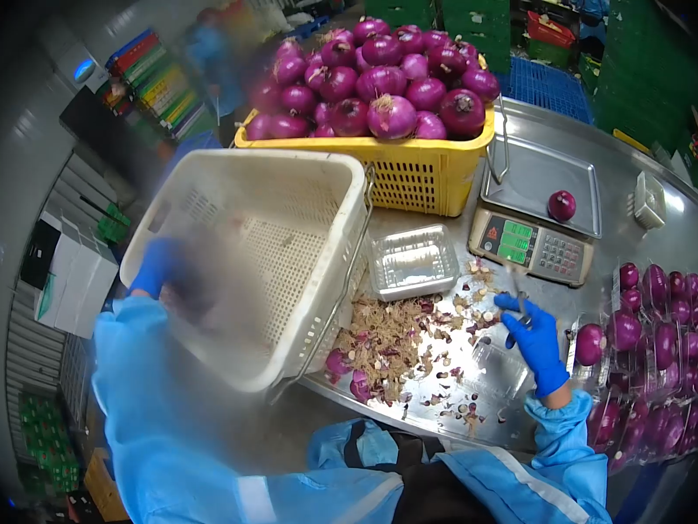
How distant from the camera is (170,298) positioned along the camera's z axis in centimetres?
48.0

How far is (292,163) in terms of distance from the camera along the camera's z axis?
501 millimetres

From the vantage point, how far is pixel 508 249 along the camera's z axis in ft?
1.826

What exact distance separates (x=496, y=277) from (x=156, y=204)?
0.912 metres

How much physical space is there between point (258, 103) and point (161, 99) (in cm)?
249.9

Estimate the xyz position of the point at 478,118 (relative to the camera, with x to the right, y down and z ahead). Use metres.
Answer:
(0.233, -0.254, 0.389)

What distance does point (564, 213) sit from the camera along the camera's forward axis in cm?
44.3

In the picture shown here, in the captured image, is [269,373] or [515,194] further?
[515,194]

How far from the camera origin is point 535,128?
885 mm

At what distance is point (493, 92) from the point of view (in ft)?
1.212

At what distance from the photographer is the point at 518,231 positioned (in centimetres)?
54.2

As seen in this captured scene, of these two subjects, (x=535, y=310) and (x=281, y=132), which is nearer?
(x=535, y=310)

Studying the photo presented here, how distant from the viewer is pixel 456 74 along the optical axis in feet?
1.278

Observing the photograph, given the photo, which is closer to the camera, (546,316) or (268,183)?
(546,316)

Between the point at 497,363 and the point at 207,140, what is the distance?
204.8cm

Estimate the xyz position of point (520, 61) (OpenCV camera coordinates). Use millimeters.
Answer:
(1667, -1907, 1637)

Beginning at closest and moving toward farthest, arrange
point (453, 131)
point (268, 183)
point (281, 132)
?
point (453, 131) < point (281, 132) < point (268, 183)

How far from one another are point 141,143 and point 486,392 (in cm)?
343.6

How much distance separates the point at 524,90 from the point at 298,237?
220.0 cm

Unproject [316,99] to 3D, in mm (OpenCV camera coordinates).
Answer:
(-71, -364, 522)

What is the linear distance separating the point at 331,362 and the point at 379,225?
1.242 ft

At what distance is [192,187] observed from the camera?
69.2 cm

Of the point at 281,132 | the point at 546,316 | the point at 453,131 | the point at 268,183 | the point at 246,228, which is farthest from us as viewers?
the point at 246,228
